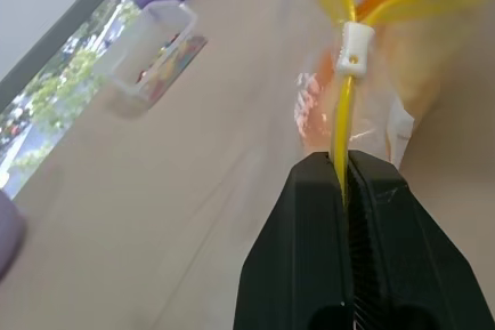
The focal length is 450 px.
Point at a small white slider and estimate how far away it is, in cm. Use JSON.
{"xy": [351, 64], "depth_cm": 9.9}
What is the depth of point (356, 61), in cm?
10.0
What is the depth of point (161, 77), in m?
0.404
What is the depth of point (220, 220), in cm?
22.3
